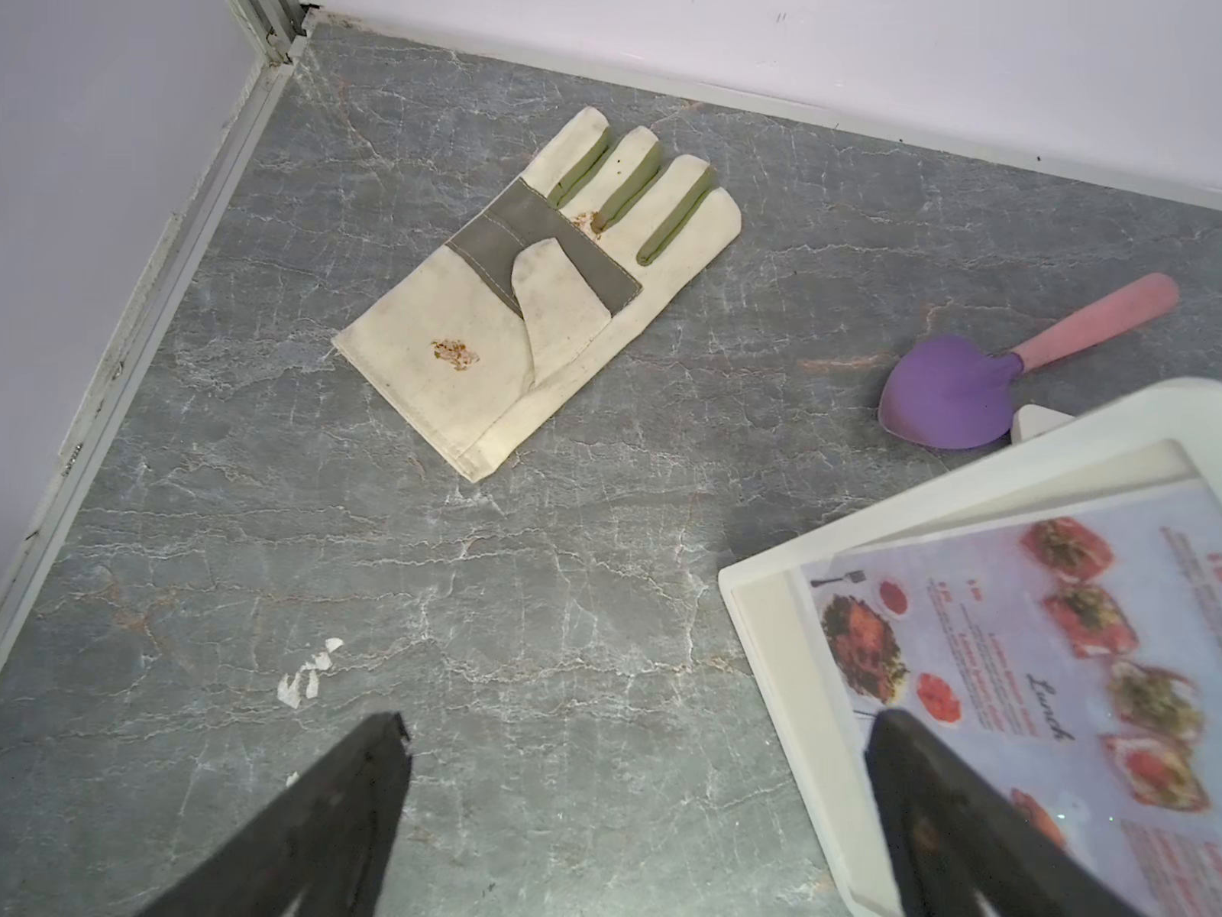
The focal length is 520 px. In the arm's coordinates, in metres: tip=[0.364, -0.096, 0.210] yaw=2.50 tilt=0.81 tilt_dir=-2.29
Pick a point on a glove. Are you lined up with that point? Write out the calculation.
Glove: pixel (546, 284)
Where the gripper would land, going straight down: (598, 677)
Error right in the picture ≈ -0.036 m
Error up in the picture ≈ 0.224 m
Picture right, in the arm's axes = (cos(yaw), sin(yaw)) = (cos(2.50), sin(2.50)) = (-0.801, 0.598)
Picture up, in the arm's axes = (-sin(yaw), cos(yaw)) = (-0.598, -0.801)
Move = error right × picture right + error up × picture up = -0.036 × (-0.801, 0.598) + 0.224 × (-0.598, -0.801) = (-0.105, -0.201) m
Goal = tip + move = (0.364, -0.096) + (-0.105, -0.201) = (0.259, -0.297) m
Length of the move = √((-0.105)² + (-0.201)²) = 0.227 m
Lined up (within 0.02 m)? 0.227 ≥ 0.02, so no
